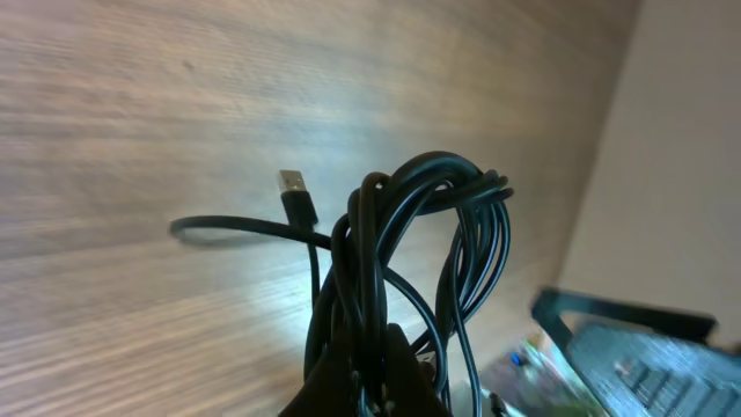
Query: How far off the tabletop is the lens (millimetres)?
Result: 248
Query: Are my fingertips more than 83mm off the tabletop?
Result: Yes.
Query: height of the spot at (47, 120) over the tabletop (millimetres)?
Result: 0
